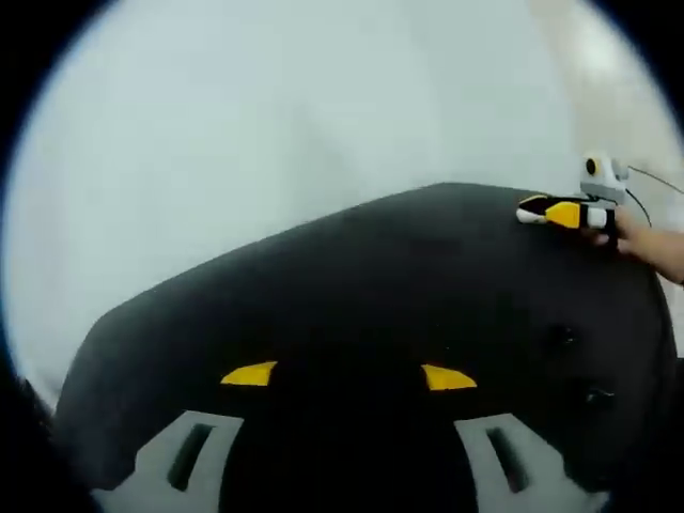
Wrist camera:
[request] Guess how far point x=223, y=192 is from the lens.
A) 0.412 meters
B) 0.885 meters
C) 0.603 meters
D) 0.281 meters
[reply] A
[request] Can you tell how far point x=162, y=257 is from the camera?
A) 0.366 meters
B) 0.076 meters
C) 0.166 meters
[reply] A
[request] the depth at point x=398, y=190?
A) 0.676 meters
B) 0.377 meters
[reply] A
[request] how far point x=162, y=257 from point x=315, y=219
A) 0.385 meters
B) 1.823 meters
C) 3.965 meters
D) 0.838 meters
[reply] A
[request] Is point x=323, y=265 nearer the camera than point x=410, y=204 is?
A) Yes
B) No
[reply] A
[request] Need depth of point x=264, y=80 from the camera.
A) 0.362 meters
B) 0.200 meters
[reply] A
[request] How far from the camera would you say point x=315, y=219 is?
A) 0.559 meters
B) 0.283 meters
C) 0.143 meters
D) 1.102 meters
[reply] A
